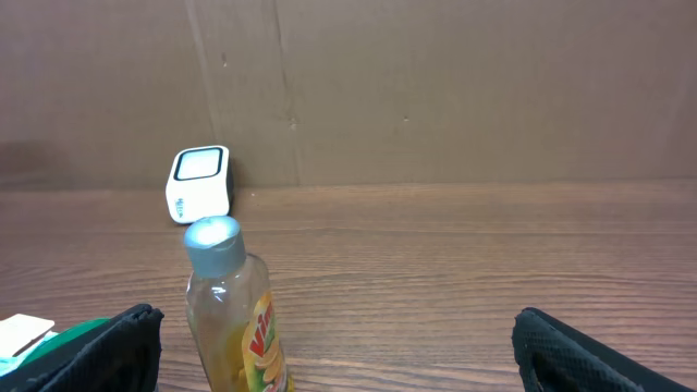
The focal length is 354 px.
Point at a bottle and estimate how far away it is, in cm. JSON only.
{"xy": [235, 315], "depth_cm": 20.4}
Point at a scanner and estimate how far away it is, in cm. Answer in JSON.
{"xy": [201, 182], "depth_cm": 53.4}
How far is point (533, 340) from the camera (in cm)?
8.6
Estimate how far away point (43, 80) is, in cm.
64.3
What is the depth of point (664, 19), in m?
0.470
